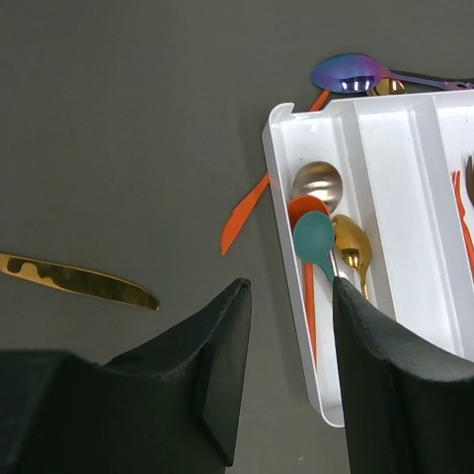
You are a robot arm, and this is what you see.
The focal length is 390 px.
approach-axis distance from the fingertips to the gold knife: 9 cm.
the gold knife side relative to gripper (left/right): Left.
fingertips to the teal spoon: 17 cm.
